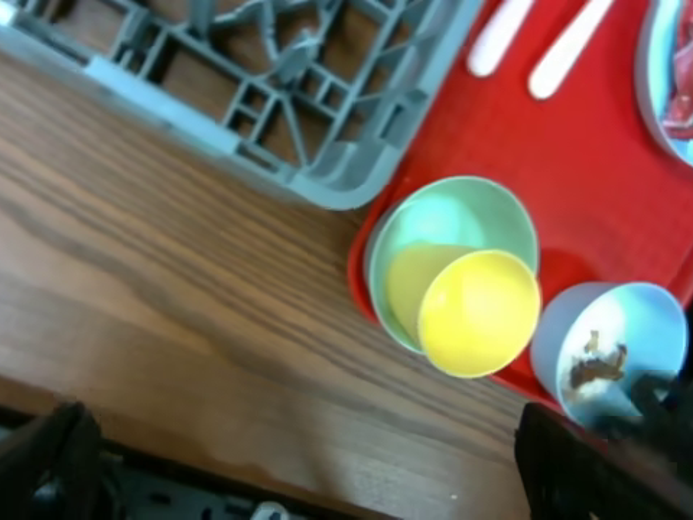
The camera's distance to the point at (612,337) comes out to 16 inches.
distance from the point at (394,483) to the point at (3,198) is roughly 14 inches
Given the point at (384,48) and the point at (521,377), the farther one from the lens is the point at (521,377).
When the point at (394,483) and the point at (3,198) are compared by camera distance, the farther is the point at (394,483).
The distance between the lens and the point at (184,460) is 13 inches.
